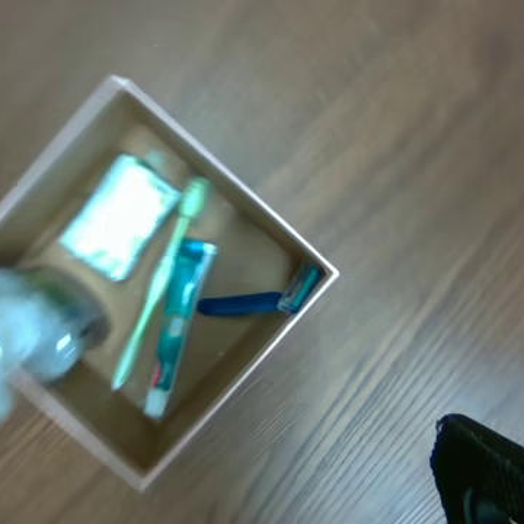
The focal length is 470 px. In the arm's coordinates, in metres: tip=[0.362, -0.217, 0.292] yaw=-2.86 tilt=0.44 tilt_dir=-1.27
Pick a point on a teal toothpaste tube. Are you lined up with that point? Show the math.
Teal toothpaste tube: pixel (195, 252)
Going straight down, the gripper lands at: (207, 298)
Offset right in the picture ≈ -0.011 m
Offset up in the picture ≈ 0.038 m
Picture right, in the arm's axes = (cos(yaw), sin(yaw)) = (cos(-2.86), sin(-2.86)) = (-0.961, -0.278)
Picture up, in the arm's axes = (-sin(yaw), cos(yaw)) = (0.278, -0.961)
Move = offset right · picture right + offset up · picture up = -0.011 · (-0.961, -0.278) + 0.038 · (0.278, -0.961) = (0.021, -0.033) m
Goal = tip + move = (0.362, -0.217) + (0.021, -0.033) = (0.383, -0.250) m
Length of the move = √(0.021² + (-0.033)²) = 0.039 m
Lined up (within 0.02 m)? 0.039 ≥ 0.02, so no
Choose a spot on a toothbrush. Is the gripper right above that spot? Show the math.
Toothbrush: pixel (195, 191)
Going straight down, the gripper lands at: (207, 298)
Offset right in the picture ≈ -0.011 m
Offset up in the picture ≈ 0.088 m
Picture right, in the arm's axes = (cos(yaw), sin(yaw)) = (cos(-2.86), sin(-2.86)) = (-0.961, -0.278)
Picture up, in the arm's axes = (-sin(yaw), cos(yaw)) = (0.278, -0.961)
Move = offset right · picture right + offset up · picture up = -0.011 · (-0.961, -0.278) + 0.088 · (0.278, -0.961) = (0.035, -0.082) m
Goal = tip + move = (0.362, -0.217) + (0.035, -0.082) = (0.397, -0.299) m
Length of the move = √(0.035² + (-0.082)²) = 0.089 m
Lined up (within 0.02 m)? 0.089 ≥ 0.02, so no
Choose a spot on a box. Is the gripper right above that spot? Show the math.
Box: pixel (121, 122)
Going straight down, the gripper lands at: (207, 298)
Offset right in the picture ≈ -0.066 m
Offset up in the picture ≈ 0.134 m
Picture right, in the arm's axes = (cos(yaw), sin(yaw)) = (cos(-2.86), sin(-2.86)) = (-0.961, -0.278)
Picture up, in the arm's axes = (-sin(yaw), cos(yaw)) = (0.278, -0.961)
Move = offset right · picture right + offset up · picture up = -0.066 · (-0.961, -0.278) + 0.134 · (0.278, -0.961) = (0.101, -0.110) m
Goal = tip + move = (0.362, -0.217) + (0.101, -0.110) = (0.463, -0.327) m
Length of the move = √(0.101² + (-0.110)²) = 0.149 m
Lined up (within 0.02 m)? 0.149 ≥ 0.02, so no
